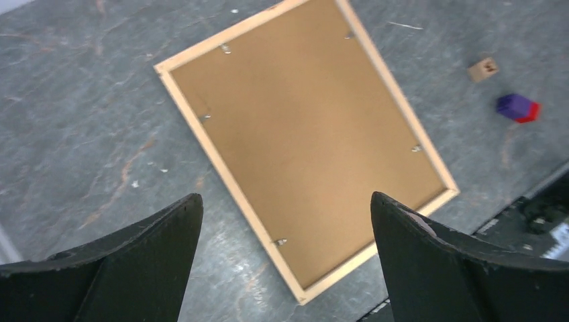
Prompt: Out of point <435, 92> and point <51, 31>, which one is the farther away? Reply in plain English.
Response: The farther one is point <435, 92>.

Prompt: How far is point <33, 98> from where the picture was taken? Reply in plain English.
Response: Roughly 43.0 cm from the viewpoint.

Prompt: What depth would a depth sensor at the camera report for point <131, 37>? Reply in plain English.
Response: Maybe 45.7 cm.

Prompt: How far does point <341, 37> lie from the point of view of this shot? Reply in plain English.
Response: Depth: 50.9 cm.

Prompt: What's the range from the camera to point <69, 44>? Reply in plain English.
Response: Maybe 44.2 cm.

